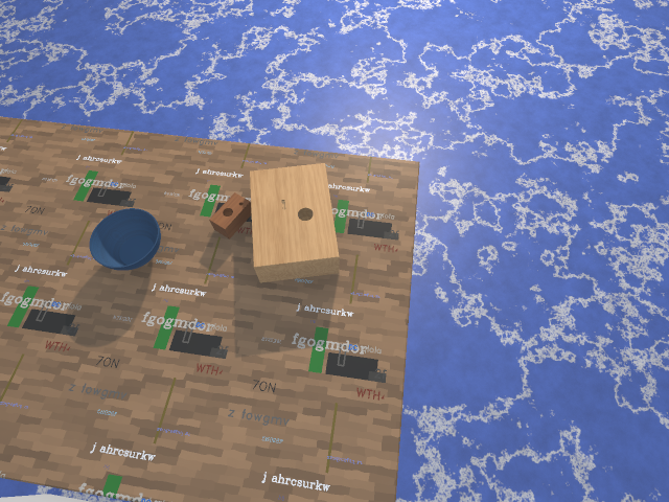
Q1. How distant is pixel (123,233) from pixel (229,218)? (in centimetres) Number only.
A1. 17.1

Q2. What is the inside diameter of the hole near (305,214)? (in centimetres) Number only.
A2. 2.3

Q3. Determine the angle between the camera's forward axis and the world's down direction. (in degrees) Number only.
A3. 28

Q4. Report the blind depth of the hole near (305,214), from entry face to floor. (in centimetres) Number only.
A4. 2.5

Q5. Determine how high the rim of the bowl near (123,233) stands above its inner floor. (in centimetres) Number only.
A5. 4.3

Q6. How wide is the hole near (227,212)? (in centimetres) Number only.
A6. 1.6

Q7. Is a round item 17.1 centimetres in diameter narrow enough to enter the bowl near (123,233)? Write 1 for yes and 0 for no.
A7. 0

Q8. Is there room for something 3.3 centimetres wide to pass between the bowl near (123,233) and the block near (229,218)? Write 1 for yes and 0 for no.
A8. 1

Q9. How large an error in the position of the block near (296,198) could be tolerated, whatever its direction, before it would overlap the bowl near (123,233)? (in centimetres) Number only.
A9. 13.9

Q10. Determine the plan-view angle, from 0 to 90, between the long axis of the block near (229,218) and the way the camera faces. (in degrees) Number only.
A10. 35

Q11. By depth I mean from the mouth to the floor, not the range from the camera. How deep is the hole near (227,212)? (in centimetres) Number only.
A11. 1.2

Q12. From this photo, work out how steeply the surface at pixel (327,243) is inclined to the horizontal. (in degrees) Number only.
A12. 0

